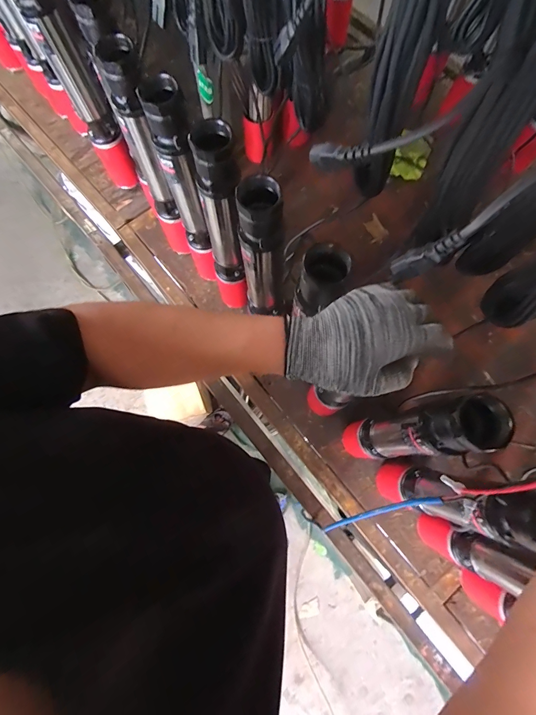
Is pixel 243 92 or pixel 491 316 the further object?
pixel 243 92

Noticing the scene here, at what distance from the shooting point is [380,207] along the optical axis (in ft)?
2.935

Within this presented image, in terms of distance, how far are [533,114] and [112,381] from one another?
491mm

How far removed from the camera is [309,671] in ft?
4.278

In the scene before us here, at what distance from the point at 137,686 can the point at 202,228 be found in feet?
2.128

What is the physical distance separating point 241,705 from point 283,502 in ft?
4.107

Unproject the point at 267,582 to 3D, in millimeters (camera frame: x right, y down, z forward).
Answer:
(0, 228, 342)

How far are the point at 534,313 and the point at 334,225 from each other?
22.93 inches

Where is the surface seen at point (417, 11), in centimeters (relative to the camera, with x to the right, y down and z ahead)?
(13.7, -31.6, 30.8)

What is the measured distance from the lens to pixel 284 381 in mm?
785

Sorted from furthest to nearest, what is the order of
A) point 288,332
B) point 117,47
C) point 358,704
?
point 358,704 > point 117,47 > point 288,332

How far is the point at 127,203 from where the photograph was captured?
0.898 m

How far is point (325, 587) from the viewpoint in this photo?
4.496 feet

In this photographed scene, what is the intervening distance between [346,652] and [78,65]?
1.954 metres

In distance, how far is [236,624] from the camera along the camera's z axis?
28.5 cm

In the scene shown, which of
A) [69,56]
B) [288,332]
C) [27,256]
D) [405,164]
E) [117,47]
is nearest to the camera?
[288,332]

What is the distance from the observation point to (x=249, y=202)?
41.7 cm

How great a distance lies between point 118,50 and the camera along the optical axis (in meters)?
0.471

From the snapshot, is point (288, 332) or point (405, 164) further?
point (405, 164)

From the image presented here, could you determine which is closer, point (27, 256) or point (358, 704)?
point (358, 704)

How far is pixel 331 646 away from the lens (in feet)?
4.353

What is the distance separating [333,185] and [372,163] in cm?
60.9

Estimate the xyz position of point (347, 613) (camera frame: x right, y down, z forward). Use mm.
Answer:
(316, 1024, 1345)
